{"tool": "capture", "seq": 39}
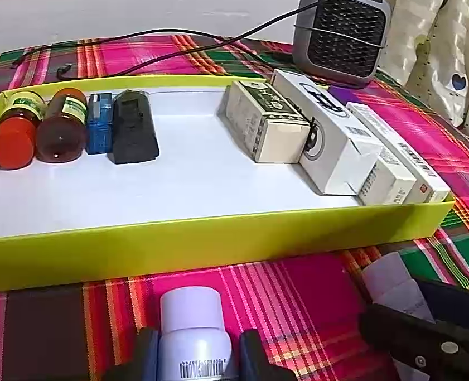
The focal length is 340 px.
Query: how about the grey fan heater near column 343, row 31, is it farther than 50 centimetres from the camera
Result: No.
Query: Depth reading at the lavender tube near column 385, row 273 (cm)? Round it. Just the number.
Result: 15
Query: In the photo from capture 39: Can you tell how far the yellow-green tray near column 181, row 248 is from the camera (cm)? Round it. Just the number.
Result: 14
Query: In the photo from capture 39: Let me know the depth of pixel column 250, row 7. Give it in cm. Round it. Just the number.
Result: 67
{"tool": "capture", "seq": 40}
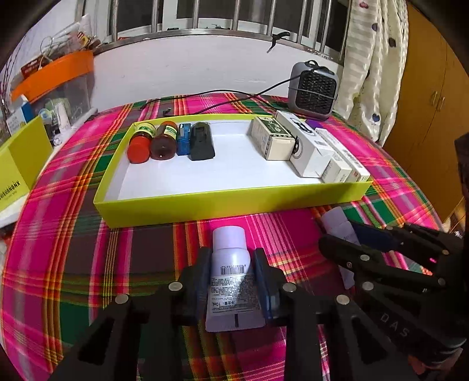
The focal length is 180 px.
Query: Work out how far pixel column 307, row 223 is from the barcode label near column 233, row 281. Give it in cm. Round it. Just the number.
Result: 9
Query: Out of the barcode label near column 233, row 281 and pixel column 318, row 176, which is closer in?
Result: barcode label near column 233, row 281
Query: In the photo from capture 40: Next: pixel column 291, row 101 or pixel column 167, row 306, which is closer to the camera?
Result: pixel column 167, row 306
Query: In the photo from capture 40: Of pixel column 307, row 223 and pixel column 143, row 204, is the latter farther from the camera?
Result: No.
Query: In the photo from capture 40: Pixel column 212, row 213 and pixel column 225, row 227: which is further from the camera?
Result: pixel column 212, row 213
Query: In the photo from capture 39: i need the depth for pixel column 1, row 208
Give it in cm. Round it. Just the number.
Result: 16
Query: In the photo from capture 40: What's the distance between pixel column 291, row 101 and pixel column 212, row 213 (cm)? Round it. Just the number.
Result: 36
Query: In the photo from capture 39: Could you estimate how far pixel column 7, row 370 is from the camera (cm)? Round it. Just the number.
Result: 10
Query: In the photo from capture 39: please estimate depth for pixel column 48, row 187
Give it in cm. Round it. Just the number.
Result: 17
